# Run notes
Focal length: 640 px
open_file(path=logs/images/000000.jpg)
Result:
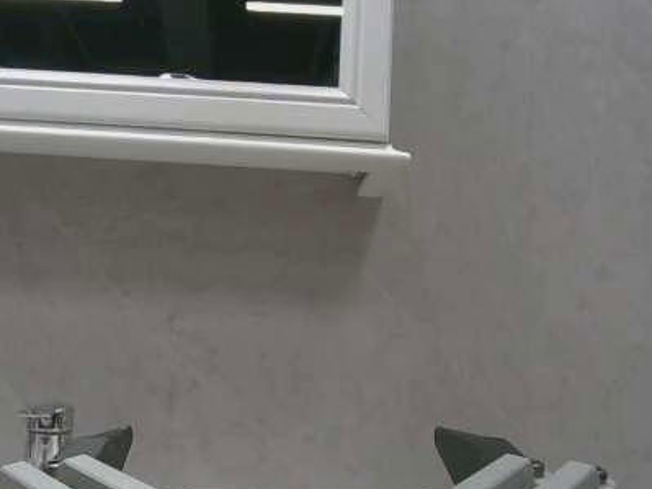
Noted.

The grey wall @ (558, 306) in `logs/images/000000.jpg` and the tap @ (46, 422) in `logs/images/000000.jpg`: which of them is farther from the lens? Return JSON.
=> {"value": "grey wall"}
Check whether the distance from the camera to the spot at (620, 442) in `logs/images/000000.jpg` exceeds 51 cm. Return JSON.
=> {"value": true}
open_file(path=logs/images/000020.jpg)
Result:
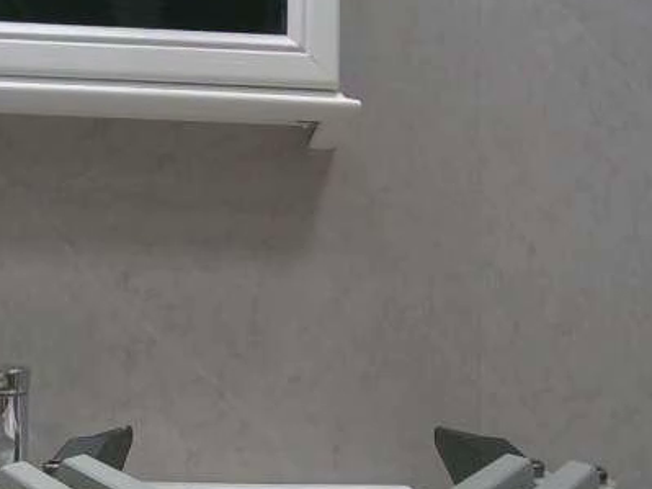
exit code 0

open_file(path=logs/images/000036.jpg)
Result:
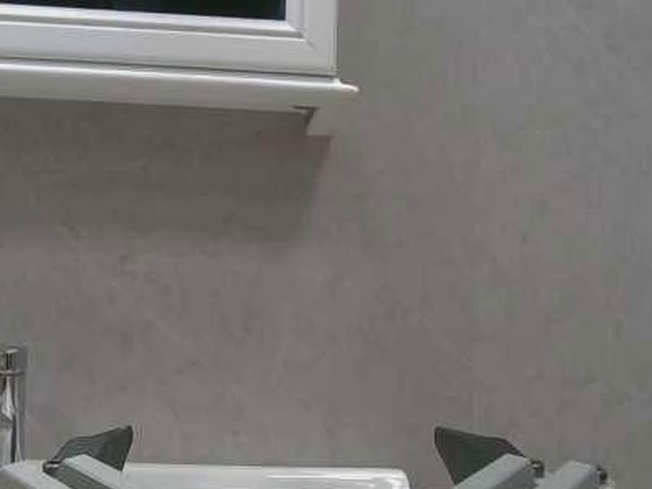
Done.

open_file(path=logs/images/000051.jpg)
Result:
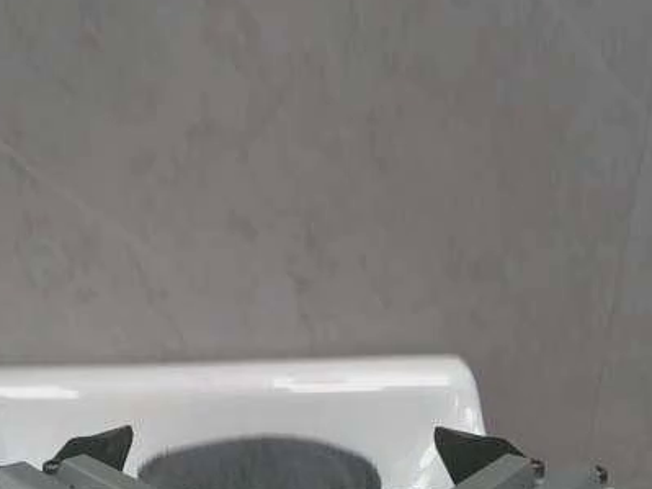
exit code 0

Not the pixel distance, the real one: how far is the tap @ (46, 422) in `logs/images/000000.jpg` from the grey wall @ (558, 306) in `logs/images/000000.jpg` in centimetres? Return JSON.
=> {"value_cm": 53.8}
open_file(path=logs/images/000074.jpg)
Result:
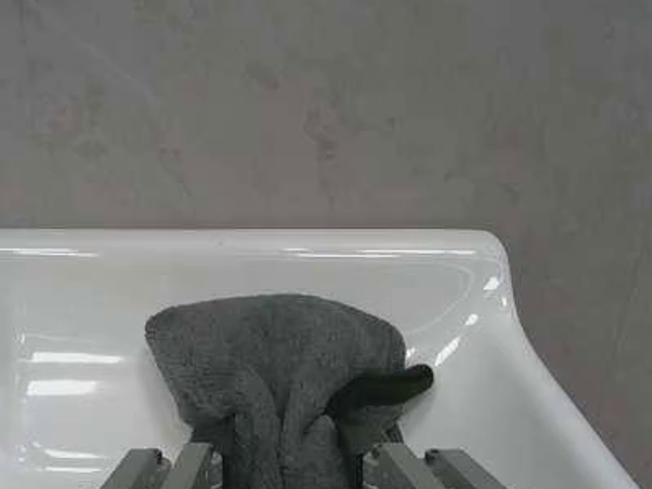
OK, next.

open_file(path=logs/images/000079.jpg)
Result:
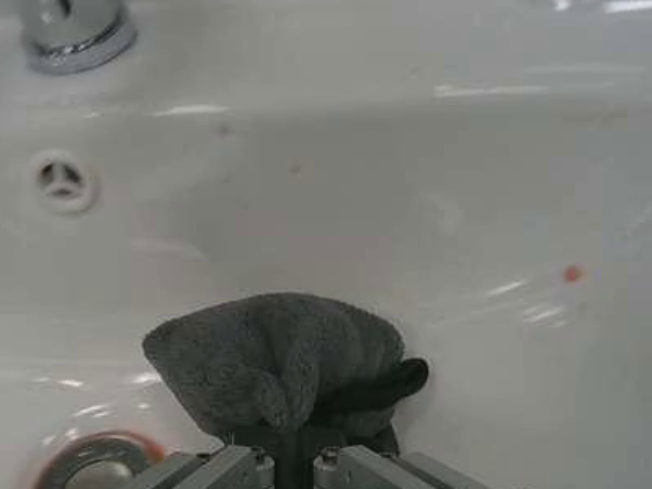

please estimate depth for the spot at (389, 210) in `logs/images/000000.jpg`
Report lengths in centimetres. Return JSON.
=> {"value_cm": 71.7}
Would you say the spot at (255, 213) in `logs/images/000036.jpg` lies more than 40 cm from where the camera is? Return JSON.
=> {"value": true}
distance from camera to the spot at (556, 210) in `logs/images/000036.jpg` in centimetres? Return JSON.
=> {"value_cm": 75.5}
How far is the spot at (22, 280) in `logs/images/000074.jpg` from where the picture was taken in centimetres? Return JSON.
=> {"value_cm": 26.1}
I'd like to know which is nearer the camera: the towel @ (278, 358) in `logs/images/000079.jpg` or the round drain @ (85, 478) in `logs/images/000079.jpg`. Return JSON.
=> {"value": "towel"}
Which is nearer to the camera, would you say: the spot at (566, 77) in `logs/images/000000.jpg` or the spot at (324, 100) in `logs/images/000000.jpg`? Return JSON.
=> {"value": "spot at (324, 100) in `logs/images/000000.jpg`"}
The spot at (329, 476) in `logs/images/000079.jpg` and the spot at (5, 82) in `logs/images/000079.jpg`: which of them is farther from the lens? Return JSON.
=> {"value": "spot at (5, 82) in `logs/images/000079.jpg`"}
